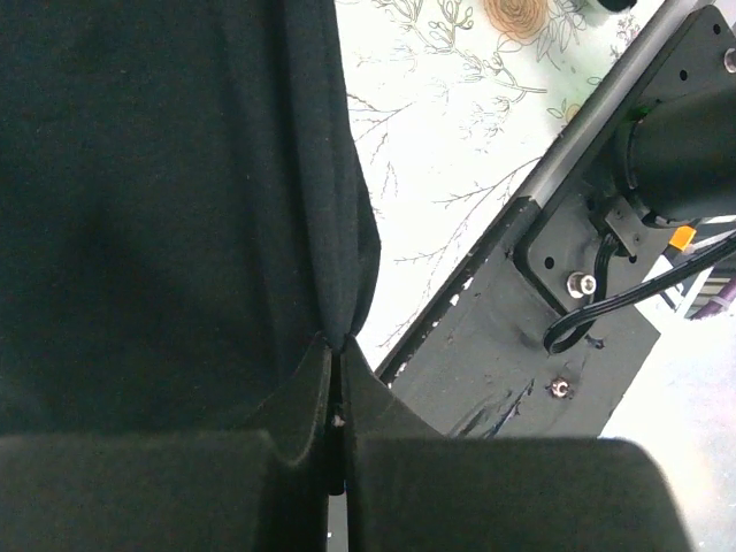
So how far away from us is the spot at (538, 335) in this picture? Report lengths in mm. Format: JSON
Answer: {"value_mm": 255}
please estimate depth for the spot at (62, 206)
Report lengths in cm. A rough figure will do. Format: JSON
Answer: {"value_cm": 16}
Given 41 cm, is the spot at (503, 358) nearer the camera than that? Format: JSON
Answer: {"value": true}
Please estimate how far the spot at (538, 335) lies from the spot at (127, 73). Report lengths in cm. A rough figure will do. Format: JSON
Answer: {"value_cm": 22}
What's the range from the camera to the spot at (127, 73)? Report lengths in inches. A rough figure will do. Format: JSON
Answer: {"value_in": 7}
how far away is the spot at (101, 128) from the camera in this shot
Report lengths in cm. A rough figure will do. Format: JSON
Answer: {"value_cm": 17}
